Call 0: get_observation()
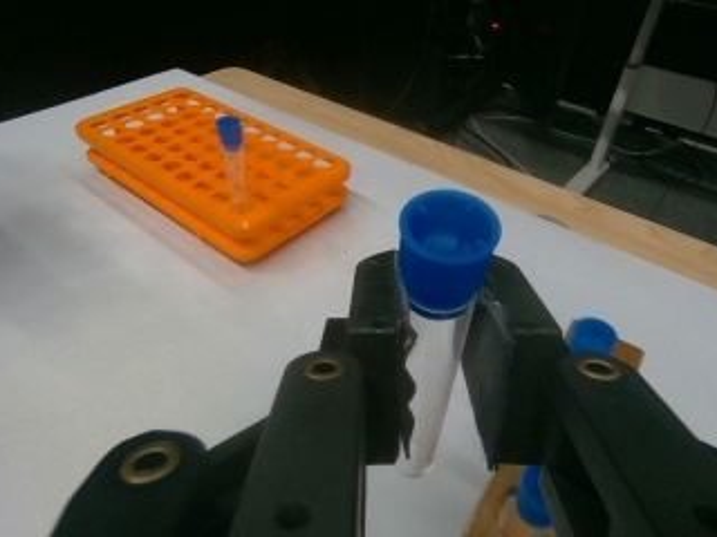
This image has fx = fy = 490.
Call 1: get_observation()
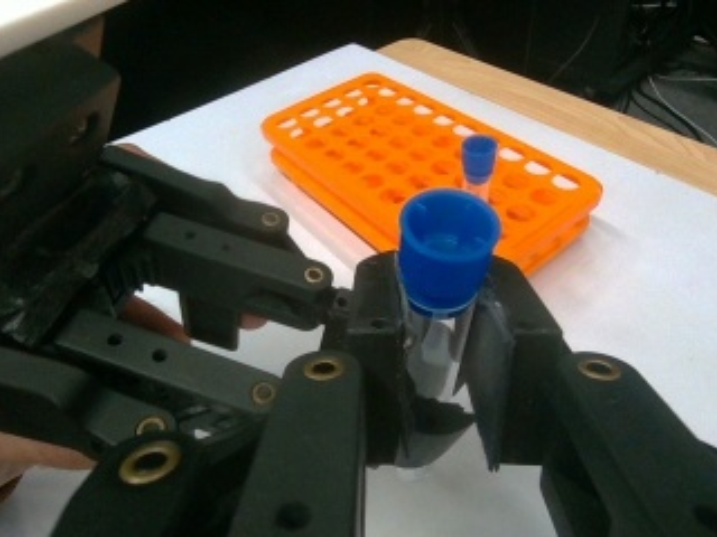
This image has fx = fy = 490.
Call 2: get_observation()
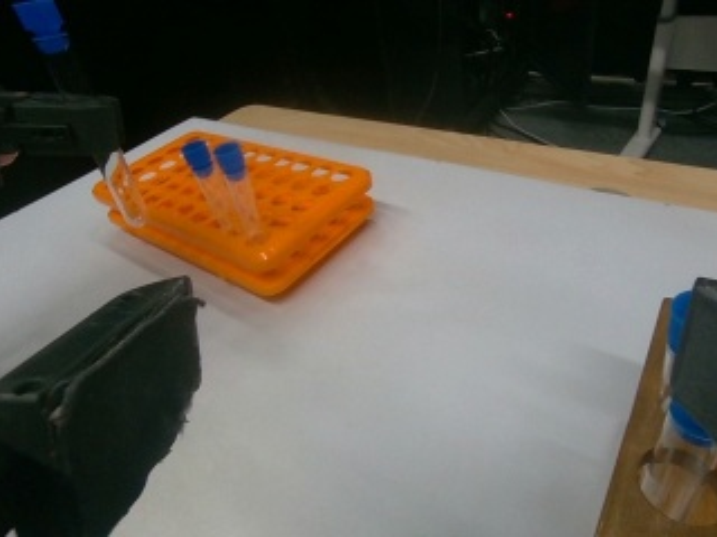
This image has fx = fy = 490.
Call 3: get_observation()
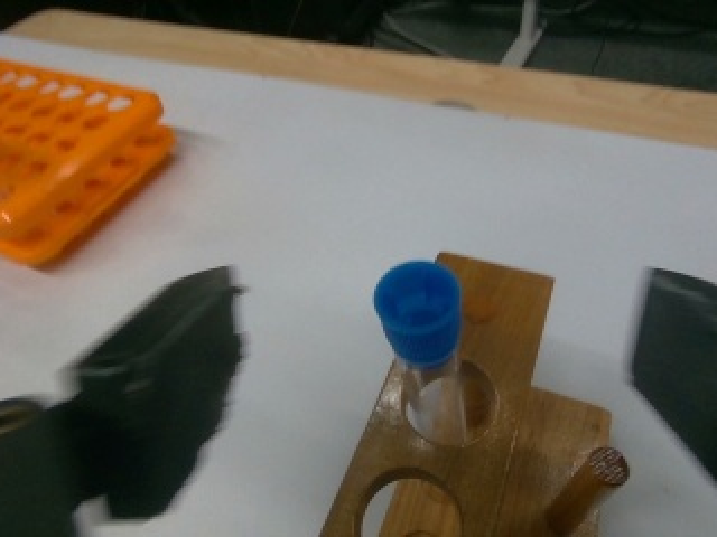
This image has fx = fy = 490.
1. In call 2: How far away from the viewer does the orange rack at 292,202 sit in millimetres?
366 millimeters from the camera.
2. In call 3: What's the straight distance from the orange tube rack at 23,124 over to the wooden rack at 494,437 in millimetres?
They're about 333 millimeters apart.
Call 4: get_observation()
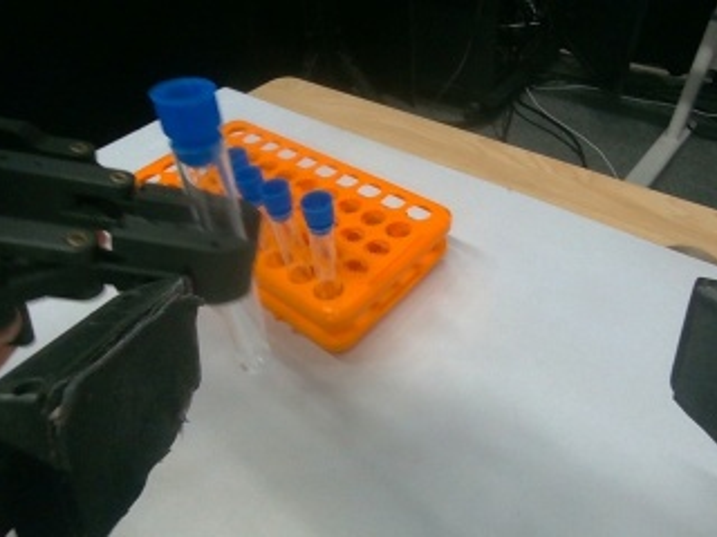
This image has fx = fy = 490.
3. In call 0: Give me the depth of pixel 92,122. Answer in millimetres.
Pixel 92,122 sits about 469 millimeters away.
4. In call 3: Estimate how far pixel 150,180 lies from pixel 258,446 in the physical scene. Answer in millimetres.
Around 208 millimeters.
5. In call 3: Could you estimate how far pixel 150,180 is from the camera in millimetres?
Maybe 333 millimeters.
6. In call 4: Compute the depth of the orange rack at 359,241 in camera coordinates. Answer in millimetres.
Depth: 320 millimeters.
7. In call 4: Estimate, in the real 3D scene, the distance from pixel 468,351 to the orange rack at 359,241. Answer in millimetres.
Around 101 millimeters, point to point.
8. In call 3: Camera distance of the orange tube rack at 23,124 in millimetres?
Roughly 308 millimeters from the viewpoint.
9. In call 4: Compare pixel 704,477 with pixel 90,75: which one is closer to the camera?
Pixel 704,477 is nearer.
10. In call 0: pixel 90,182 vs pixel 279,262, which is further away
Pixel 90,182 is the more distant one.
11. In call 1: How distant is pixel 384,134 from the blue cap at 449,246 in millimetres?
approx 322 millimeters
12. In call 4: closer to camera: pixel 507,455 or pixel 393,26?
It looks like pixel 507,455 is nearer.
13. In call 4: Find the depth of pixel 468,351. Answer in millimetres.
Close to 307 millimeters.
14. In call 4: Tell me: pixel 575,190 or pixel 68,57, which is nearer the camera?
Pixel 575,190, it seems.
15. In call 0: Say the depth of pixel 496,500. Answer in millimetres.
About 171 millimeters from the camera.
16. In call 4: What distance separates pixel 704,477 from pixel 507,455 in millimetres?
Straight line: 99 millimeters.
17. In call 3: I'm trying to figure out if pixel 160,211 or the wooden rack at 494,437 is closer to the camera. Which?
That would be the wooden rack at 494,437.
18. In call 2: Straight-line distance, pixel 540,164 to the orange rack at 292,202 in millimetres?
Just about 254 millimeters.
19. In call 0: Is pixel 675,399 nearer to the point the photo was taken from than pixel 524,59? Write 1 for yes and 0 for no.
1
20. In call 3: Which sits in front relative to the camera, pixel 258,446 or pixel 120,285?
Pixel 258,446, by the look of it.
